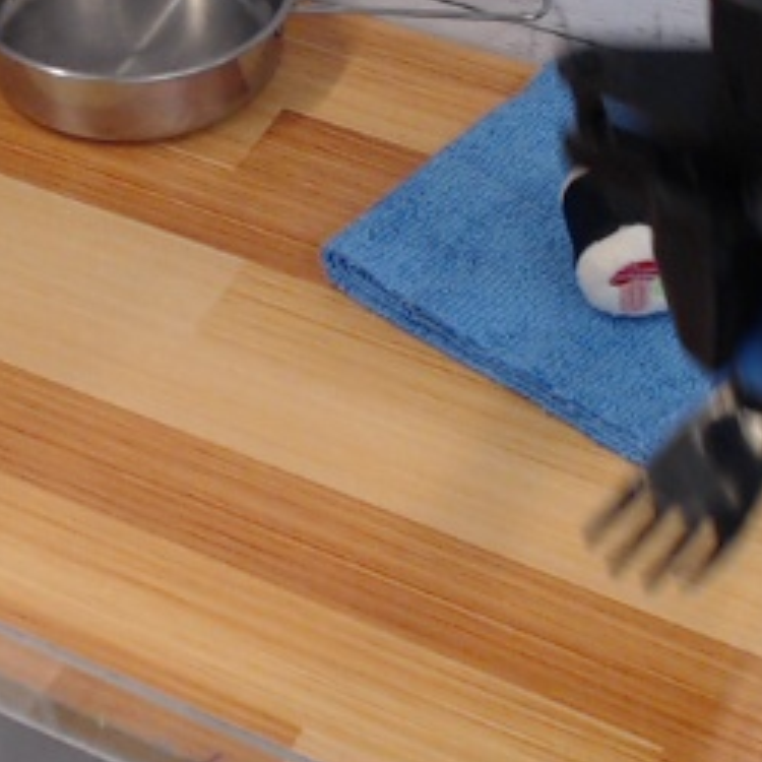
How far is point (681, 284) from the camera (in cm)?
36.8
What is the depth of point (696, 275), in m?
0.363
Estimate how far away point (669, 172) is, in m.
0.355
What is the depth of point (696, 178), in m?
0.353
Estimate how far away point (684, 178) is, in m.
0.353
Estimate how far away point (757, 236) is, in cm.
37.4
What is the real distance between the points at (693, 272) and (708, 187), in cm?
1.9
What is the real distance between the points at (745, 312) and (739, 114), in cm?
6.4
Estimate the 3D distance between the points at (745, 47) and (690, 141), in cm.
3.9
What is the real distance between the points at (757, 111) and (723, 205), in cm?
2.9
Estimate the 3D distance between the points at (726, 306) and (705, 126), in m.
0.046
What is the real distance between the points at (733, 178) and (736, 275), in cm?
2.3
